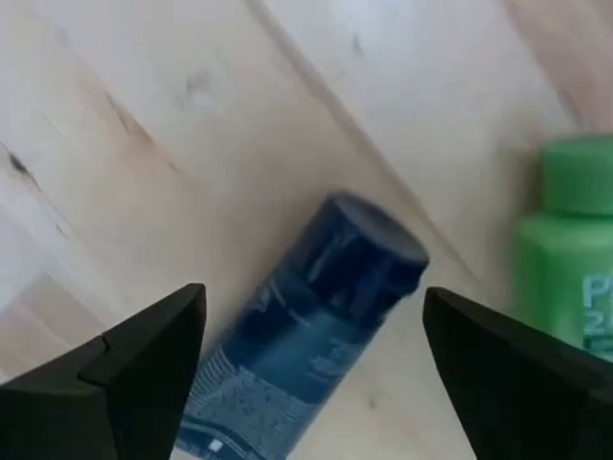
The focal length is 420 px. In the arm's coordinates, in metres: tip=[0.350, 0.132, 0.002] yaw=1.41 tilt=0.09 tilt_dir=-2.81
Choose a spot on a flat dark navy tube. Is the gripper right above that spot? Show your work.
Flat dark navy tube: pixel (302, 318)
Where the gripper would land: (318, 303)
Offset right in the picture ≈ -0.004 m
Offset up in the picture ≈ 0.000 m
Picture right, in the arm's axes = (cos(yaw), sin(yaw)) = (cos(1.41), sin(1.41)) = (0.160, 0.987)
Picture up, in the arm's axes = (-sin(yaw), cos(yaw)) = (-0.987, 0.160)
Move = offset right * picture right + offset up * picture up = -0.004 * (0.160, 0.987) + 0.000 * (-0.987, 0.160) = (-0.001, -0.004) m
Target = tip + move = (0.350, 0.132) + (-0.001, -0.004) = (0.349, 0.128) m
Length of the move = sqrt((-0.001)^2 + (-0.004)^2) = 0.004 m
Lined up (within 0.02 m)? 0.004 < 0.02, so yes
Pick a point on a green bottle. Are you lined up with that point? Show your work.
Green bottle: pixel (600, 249)
Where the gripper would land: (318, 303)
Offset right in the picture ≈ 0.062 m
Offset up in the picture ≈ 0.019 m
Picture right, in the arm's axes = (cos(yaw), sin(yaw)) = (cos(1.41), sin(1.41)) = (0.160, 0.987)
Picture up, in the arm's axes = (-sin(yaw), cos(yaw)) = (-0.987, 0.160)
Move = offset right * picture right + offset up * picture up = 0.062 * (0.160, 0.987) + 0.019 * (-0.987, 0.160) = (-0.009, 0.064) m
Target = tip + move = (0.350, 0.132) + (-0.009, 0.064) = (0.341, 0.196) m
Length of the move = sqrt((-0.009)^2 + 0.064^2) = 0.065 m
Lined up (within 0.02 m)? 0.065 >= 0.02, so no
